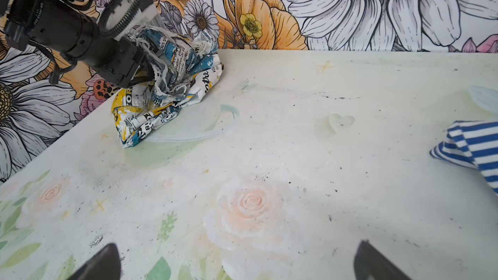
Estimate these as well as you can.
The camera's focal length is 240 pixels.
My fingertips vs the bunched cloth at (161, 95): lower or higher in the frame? lower
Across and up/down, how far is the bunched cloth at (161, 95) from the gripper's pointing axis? 5.4 in left, then 2.9 in down
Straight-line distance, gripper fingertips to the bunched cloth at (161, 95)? 15.4 in
